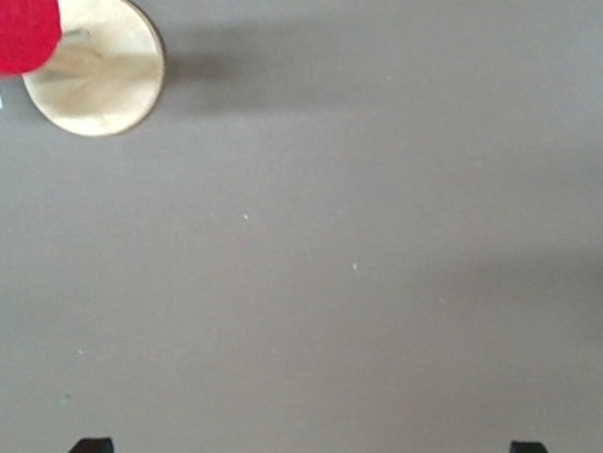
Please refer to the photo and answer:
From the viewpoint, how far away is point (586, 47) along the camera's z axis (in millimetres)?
556

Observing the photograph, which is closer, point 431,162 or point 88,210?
point 431,162

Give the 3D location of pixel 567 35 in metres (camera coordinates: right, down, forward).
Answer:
(0.229, -0.164, 0.556)

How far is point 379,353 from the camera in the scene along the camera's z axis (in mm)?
620

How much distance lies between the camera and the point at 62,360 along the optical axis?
65.4 centimetres

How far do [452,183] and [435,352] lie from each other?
15.8 cm

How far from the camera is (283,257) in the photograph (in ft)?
2.016

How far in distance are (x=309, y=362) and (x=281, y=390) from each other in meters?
0.038

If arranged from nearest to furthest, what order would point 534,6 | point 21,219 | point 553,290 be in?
point 534,6
point 553,290
point 21,219

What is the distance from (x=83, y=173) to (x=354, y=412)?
334 mm

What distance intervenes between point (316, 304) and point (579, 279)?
242 millimetres

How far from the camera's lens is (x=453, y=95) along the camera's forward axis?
0.575 m

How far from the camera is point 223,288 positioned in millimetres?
626

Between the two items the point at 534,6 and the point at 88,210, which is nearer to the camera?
the point at 534,6

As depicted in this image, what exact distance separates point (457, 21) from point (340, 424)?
1.260 feet

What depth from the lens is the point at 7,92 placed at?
61.5 cm

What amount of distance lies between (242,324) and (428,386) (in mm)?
184

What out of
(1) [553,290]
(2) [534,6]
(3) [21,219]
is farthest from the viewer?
(3) [21,219]

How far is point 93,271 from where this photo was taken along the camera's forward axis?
0.636m

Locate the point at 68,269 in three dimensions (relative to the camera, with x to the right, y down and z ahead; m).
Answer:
(-0.216, 0.040, 0.639)

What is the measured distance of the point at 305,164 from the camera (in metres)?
0.599

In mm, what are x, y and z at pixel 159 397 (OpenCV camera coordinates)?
(-135, 164, 650)

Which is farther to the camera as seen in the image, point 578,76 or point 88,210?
point 88,210
